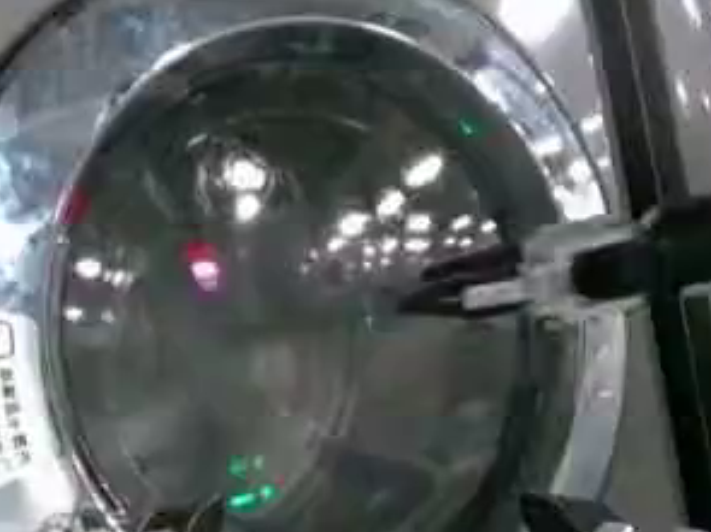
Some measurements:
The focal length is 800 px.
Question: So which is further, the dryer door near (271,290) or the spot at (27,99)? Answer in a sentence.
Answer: Checking the dryer door near (271,290) against the spot at (27,99), the farther from the camera turns out to be the dryer door near (271,290).

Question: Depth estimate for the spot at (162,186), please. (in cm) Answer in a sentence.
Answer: The camera sees the spot at (162,186) at a depth of 61.4 cm.

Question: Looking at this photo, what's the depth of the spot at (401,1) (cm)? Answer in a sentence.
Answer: From where the picture was taken, the spot at (401,1) is about 68.5 cm away.

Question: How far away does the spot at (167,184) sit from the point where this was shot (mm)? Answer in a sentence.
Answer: The z-distance from the camera to the spot at (167,184) is 616 mm.

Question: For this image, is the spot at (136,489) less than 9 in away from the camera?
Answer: no

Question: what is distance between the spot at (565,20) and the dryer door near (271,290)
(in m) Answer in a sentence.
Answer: As the crow flies, the spot at (565,20) to the dryer door near (271,290) is 0.406 m.

